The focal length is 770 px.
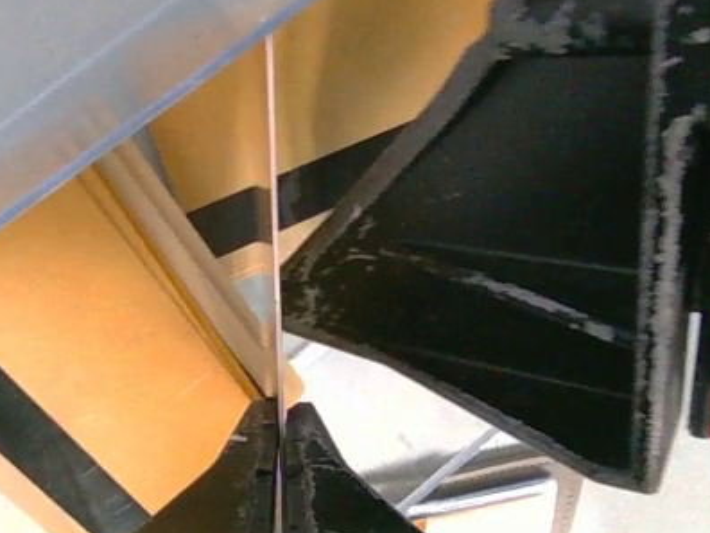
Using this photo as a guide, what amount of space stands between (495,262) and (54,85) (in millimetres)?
96

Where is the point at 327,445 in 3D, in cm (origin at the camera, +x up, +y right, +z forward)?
(-2.8, -0.4, 11.7)

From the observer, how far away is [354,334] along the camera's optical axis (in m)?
0.144

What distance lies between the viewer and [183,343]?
0.539 feet

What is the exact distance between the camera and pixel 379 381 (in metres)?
0.216

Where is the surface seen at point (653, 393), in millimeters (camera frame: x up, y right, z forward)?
(-17, 39, 105)

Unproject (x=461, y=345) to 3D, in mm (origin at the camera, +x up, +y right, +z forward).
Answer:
(-14, 18, 132)

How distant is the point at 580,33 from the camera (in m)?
0.093

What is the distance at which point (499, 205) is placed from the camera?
11.7 centimetres

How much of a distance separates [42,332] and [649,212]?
0.114 m

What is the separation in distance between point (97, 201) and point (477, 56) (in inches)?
3.19

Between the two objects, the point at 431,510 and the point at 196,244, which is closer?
the point at 196,244

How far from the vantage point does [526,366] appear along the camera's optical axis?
12.6 cm

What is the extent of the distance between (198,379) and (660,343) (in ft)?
0.330

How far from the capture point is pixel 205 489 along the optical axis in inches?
3.83

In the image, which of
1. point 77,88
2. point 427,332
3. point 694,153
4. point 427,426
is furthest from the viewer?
point 427,426

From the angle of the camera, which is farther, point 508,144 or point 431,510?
point 431,510

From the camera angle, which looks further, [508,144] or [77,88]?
[77,88]

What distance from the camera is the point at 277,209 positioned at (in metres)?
0.176

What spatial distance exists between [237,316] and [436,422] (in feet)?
0.281

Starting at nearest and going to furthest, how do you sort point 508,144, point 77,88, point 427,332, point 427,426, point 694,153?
point 694,153
point 508,144
point 427,332
point 77,88
point 427,426

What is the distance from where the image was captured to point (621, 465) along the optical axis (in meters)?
0.113
